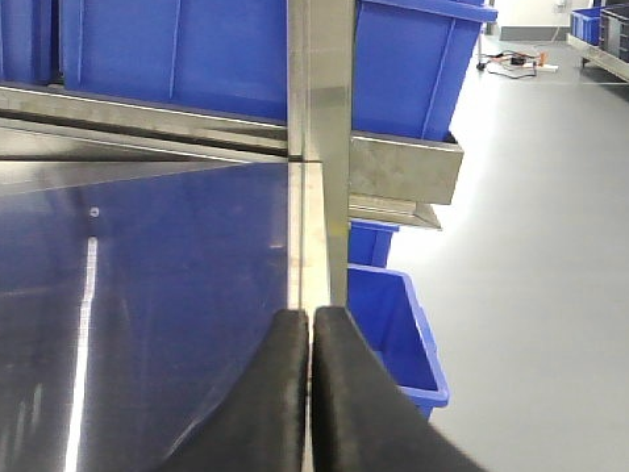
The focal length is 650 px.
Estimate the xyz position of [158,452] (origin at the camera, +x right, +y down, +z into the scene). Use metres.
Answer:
(-0.073, 0.101, 0.313)

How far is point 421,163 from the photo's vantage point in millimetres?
732

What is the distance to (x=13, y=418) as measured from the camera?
33.2 cm

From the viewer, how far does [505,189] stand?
2616mm

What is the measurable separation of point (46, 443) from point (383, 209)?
0.533 m

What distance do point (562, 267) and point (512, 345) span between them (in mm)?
480

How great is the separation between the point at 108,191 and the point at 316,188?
0.190 meters

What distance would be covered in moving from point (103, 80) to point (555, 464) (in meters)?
1.164

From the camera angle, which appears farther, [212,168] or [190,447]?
[212,168]

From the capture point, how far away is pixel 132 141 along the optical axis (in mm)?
681

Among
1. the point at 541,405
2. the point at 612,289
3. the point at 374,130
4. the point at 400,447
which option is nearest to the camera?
the point at 400,447

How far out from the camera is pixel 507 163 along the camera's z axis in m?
2.856

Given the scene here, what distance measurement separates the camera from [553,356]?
1.686 m

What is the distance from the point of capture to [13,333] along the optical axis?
0.396m

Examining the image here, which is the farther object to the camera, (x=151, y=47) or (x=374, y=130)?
(x=374, y=130)

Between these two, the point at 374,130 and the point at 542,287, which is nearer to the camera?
the point at 374,130

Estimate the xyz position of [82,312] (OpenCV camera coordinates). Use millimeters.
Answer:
(-147, 48, 418)

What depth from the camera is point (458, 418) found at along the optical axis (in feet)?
4.923

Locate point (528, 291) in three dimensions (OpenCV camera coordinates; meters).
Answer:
(0.635, 0.163, 1.959)

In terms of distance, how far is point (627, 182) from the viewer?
2667mm

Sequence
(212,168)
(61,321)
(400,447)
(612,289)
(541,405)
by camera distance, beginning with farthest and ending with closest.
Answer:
(612,289)
(541,405)
(212,168)
(61,321)
(400,447)

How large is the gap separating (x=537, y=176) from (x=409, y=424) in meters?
2.814

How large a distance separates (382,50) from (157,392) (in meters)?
0.488
